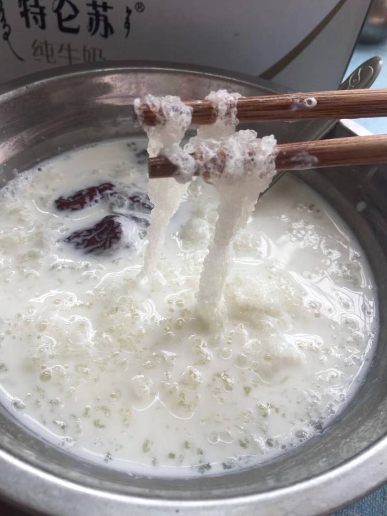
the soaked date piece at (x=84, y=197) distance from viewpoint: 34 centimeters
